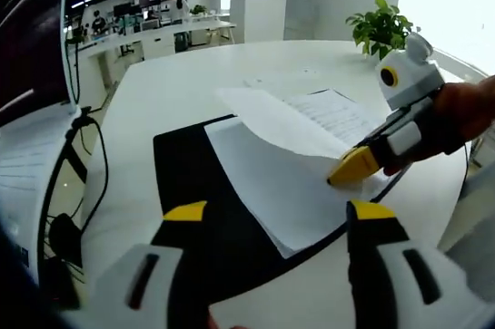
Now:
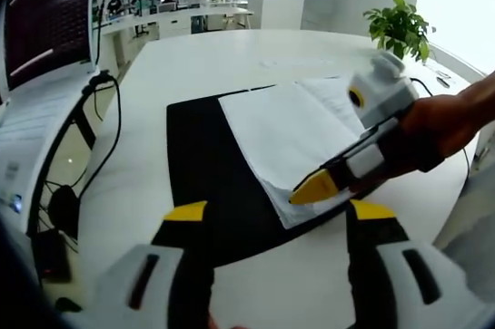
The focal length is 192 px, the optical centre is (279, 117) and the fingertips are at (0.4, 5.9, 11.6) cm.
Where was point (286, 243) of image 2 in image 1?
[286, 272]
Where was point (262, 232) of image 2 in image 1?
[261, 263]
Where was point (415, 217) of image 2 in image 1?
[417, 222]
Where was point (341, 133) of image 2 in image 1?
[339, 148]
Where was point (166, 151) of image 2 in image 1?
[156, 184]
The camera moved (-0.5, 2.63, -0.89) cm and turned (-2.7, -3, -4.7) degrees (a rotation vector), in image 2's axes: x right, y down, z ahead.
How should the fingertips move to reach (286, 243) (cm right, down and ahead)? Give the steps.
In image 1: (286, 272)
Lens distortion: too large to triangulate
Depth ≈ 17.1 cm
Right of the camera ≈ 0.8 cm
Down from the camera ≈ 13.4 cm
Offset = (right, down, depth) - fingertips = (0.8, 13.4, 17.1) - (0.4, 5.9, 11.6) = (0.4, 7.5, 5.5) cm
If I closed now, would that point be between the fingertips? no
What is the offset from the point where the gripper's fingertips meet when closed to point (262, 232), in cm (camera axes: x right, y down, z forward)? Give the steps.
In image 1: (261, 263)
Lens distortion: too large to triangulate
Depth ≈ 17.9 cm
Right of the camera ≈ -1.8 cm
Down from the camera ≈ 12.5 cm
Offset = (right, down, depth) - fingertips = (-1.8, 12.5, 17.9) - (0.4, 5.9, 11.6) = (-2.2, 6.6, 6.3) cm
If I closed now, would that point be between the fingertips? no
